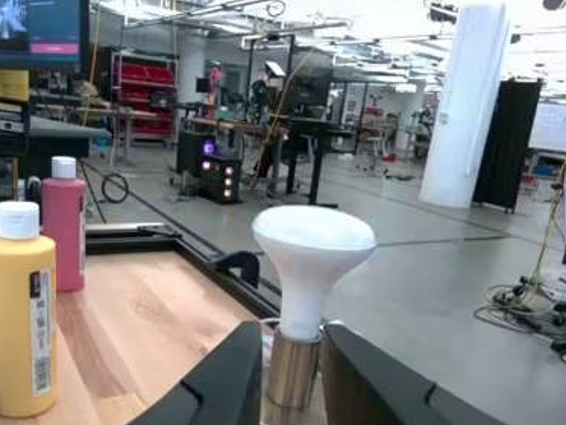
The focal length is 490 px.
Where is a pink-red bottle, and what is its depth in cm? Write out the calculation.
Pixel: (66, 187)
Opposite edges: (64, 157), (64, 290)
Apparent size = 290 - 157 = 133 px
Physical size ≈ 16.4 cm
Distance = focal length × physical size / apparent size = 490 × 16.4 / 133 = 60.4 cm
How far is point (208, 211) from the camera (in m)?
4.970
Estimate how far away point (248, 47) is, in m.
5.859
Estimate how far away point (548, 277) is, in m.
3.334
